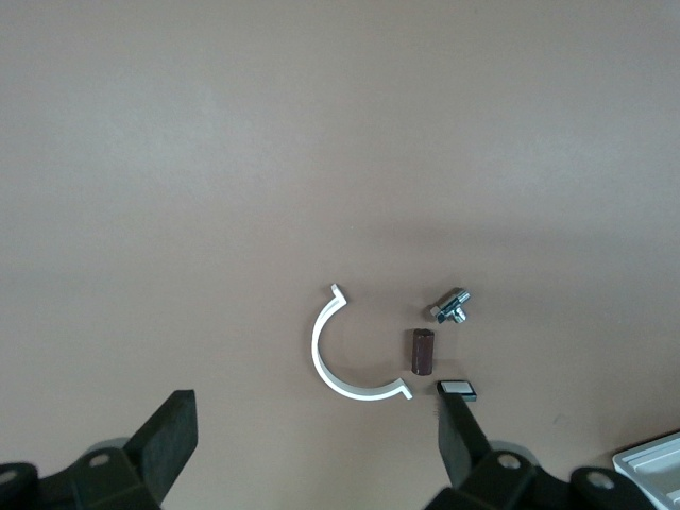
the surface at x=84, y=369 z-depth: 584 mm.
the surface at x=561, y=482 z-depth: 106 mm.
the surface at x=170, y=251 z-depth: 559 mm.
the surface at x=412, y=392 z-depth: 616 mm.
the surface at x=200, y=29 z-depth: 510 mm.
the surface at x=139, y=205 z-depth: 546 mm.
